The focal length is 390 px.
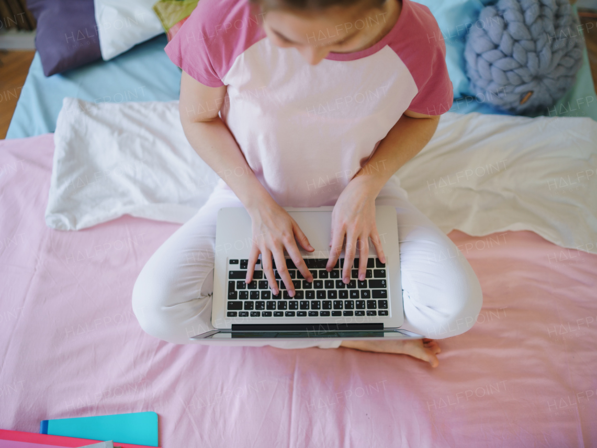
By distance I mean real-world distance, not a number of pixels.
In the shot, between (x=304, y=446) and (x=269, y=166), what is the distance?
599 mm

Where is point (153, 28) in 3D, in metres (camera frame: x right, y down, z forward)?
(-0.46, -0.62, 1.27)

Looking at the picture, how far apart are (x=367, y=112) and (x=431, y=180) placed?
1.68 ft

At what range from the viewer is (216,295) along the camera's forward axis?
763mm

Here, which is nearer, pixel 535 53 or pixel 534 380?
pixel 534 380

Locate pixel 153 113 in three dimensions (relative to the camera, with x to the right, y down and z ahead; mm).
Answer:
(-428, -325, 1169)

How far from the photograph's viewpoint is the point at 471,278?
808mm

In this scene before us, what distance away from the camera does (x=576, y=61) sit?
114 cm

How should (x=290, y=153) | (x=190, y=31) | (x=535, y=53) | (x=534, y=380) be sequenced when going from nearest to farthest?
1. (x=190, y=31)
2. (x=290, y=153)
3. (x=534, y=380)
4. (x=535, y=53)

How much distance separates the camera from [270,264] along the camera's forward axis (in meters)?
0.76

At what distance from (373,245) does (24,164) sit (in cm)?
100

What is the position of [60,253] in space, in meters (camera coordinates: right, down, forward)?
(-0.61, 0.08, 1.02)

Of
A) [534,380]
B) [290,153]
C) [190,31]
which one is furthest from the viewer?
[534,380]

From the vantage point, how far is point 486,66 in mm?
1132

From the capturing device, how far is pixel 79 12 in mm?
1265

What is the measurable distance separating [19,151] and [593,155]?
1.65 meters

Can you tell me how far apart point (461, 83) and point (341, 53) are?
30.2 inches

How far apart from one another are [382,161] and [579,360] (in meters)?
0.67

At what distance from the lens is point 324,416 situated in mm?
869

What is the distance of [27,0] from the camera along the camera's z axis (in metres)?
1.29

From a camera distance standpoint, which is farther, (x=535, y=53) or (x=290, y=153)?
(x=535, y=53)

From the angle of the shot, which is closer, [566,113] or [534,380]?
[534,380]

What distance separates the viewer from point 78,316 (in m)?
0.96
